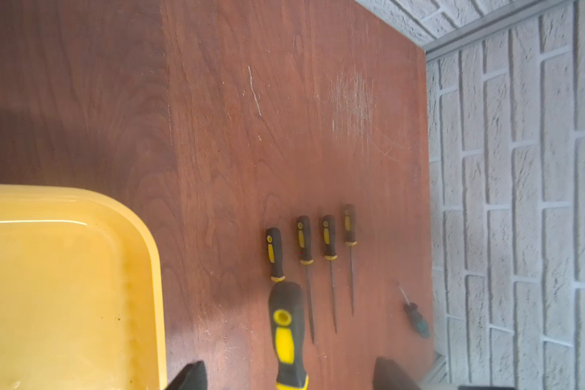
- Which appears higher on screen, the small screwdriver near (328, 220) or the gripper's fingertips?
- The small screwdriver near (328, 220) is higher in the shot.
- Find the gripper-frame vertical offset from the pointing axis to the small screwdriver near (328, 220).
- It's 3.5in down in the gripper's frame.
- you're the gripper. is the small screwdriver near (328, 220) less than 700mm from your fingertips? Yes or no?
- yes
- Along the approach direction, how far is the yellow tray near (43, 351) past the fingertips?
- Close to 2.8in.
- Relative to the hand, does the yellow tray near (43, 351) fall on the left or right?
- Left, no doubt.
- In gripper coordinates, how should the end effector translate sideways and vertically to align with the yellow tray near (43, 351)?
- It's 7.3in left and 3.3in down in the gripper's frame.
